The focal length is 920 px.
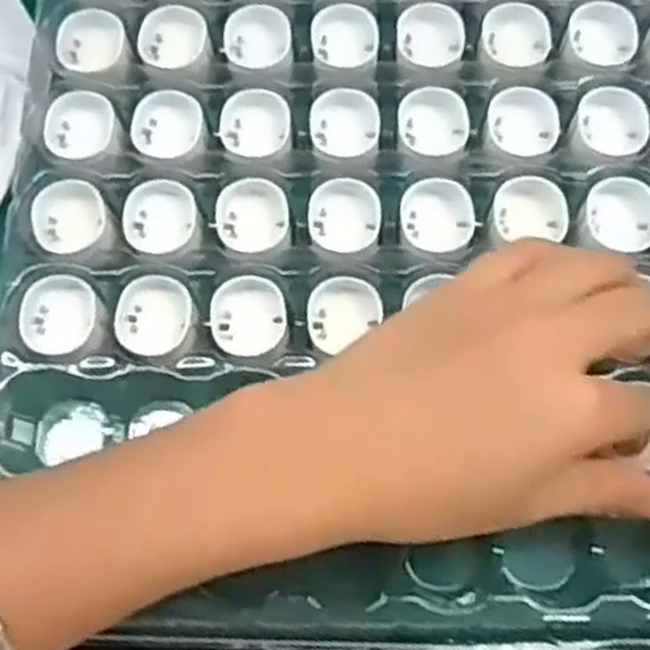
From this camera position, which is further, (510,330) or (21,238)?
(21,238)

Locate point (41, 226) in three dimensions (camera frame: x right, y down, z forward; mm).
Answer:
(-112, -39, 365)

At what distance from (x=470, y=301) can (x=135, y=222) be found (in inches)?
5.82

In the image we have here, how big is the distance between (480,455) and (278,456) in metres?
0.059

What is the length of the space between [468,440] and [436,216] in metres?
0.117

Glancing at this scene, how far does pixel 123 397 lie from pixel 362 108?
14.8cm

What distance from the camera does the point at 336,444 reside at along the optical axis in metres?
0.278

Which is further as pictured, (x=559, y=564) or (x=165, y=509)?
(x=559, y=564)

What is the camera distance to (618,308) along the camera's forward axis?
11.69 inches

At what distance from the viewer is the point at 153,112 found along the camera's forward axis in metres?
0.378

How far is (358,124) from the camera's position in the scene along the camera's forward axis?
37.1 centimetres

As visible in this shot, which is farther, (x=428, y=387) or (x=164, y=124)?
(x=164, y=124)

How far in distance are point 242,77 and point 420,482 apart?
19.2 centimetres

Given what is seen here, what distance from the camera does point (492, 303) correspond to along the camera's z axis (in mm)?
292

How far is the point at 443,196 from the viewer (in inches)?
14.40

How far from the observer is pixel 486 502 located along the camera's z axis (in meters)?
0.279

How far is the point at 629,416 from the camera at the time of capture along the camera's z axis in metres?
0.287

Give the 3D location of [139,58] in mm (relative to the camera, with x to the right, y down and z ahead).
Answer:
(-80, -114, 385)

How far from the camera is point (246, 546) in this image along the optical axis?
0.277m

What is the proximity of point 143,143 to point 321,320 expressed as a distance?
0.105 m

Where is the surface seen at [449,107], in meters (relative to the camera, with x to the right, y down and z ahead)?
(0.051, -0.089, 0.371)
